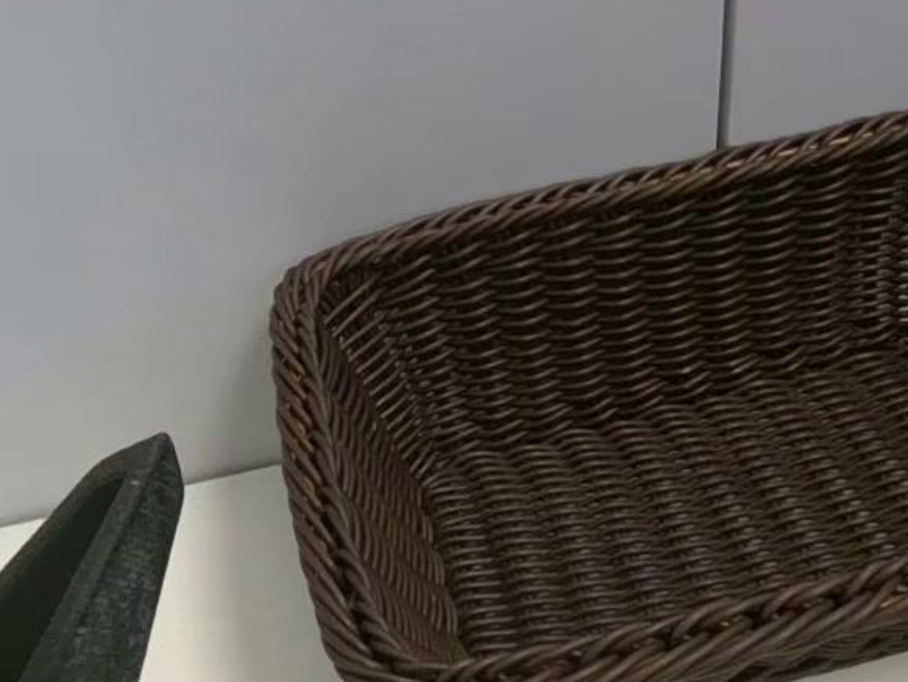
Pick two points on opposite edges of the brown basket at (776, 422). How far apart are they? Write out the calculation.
Real size ≈ 18.9 cm
Opposite edges: (761, 142), (881, 656)
Size in pixels = √((881 - 761)² + (656 - 142)²) = 528 px
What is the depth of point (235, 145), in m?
0.344
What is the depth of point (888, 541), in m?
0.369
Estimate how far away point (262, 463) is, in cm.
45.0
